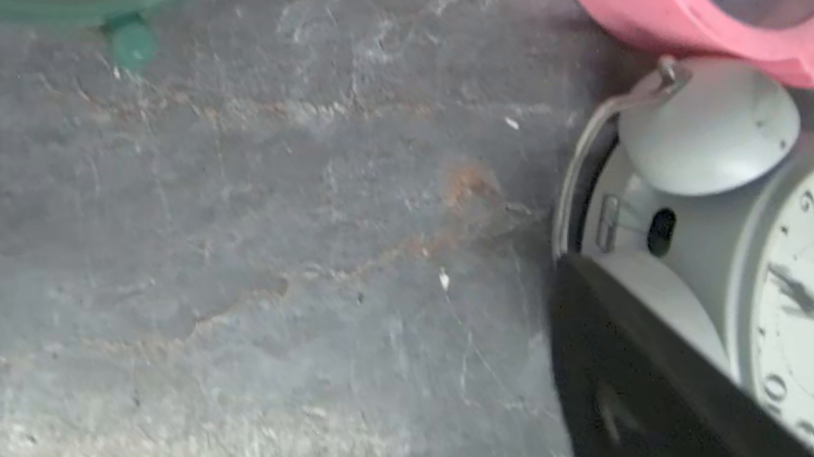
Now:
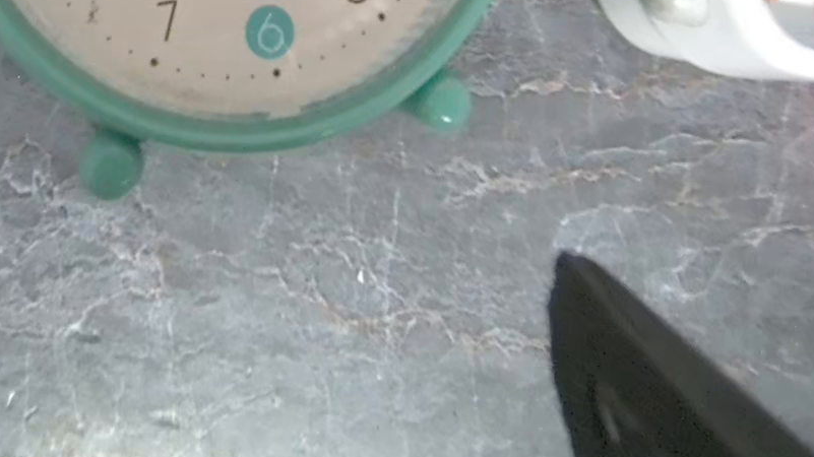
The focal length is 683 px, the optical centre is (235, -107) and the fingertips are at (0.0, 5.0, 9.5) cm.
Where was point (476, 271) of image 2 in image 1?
[214, 57]
